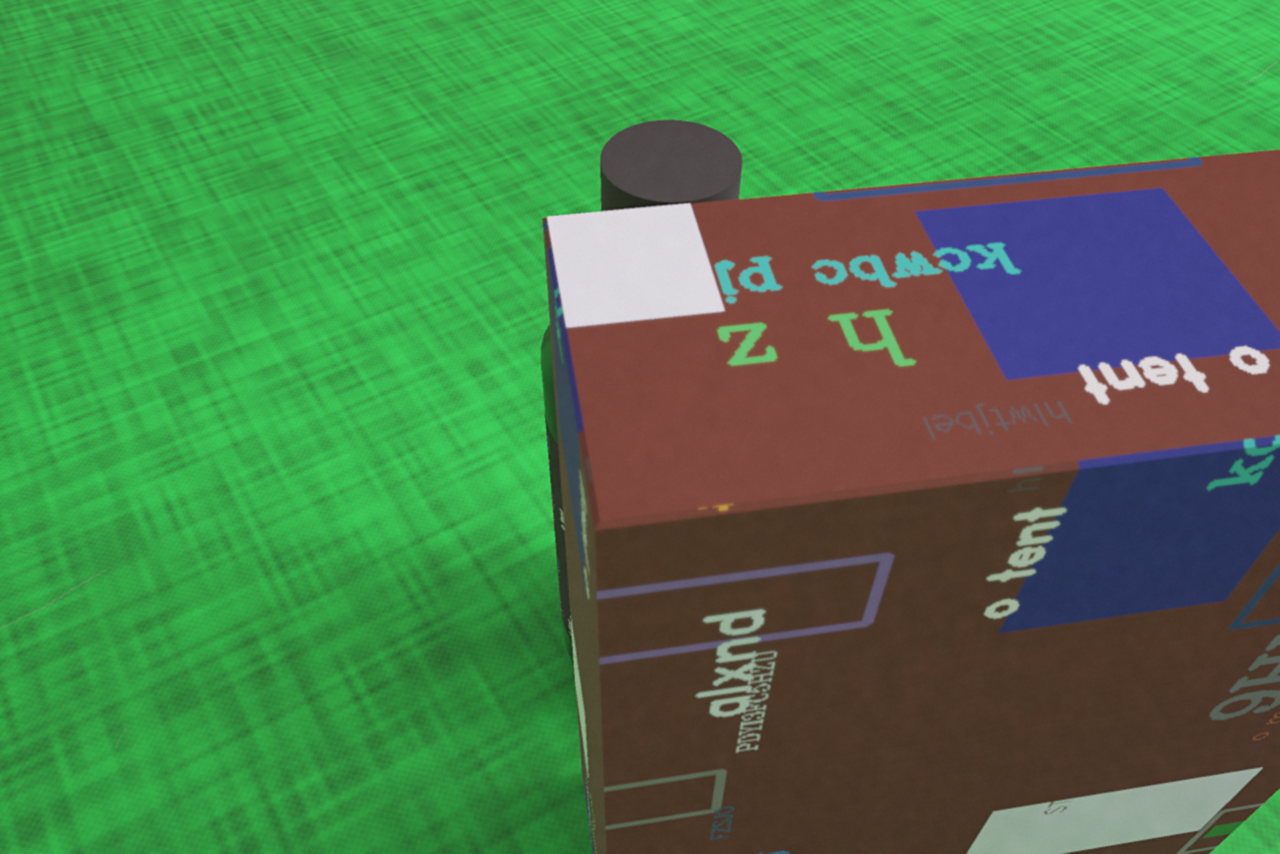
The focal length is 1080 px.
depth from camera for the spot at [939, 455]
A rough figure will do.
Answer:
5 inches
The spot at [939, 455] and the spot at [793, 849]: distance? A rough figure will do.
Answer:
5 inches
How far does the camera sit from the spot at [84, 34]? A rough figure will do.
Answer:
24 inches
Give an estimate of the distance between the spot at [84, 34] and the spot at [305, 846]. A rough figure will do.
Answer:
20 inches
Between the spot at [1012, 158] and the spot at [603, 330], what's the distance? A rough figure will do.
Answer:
18 inches
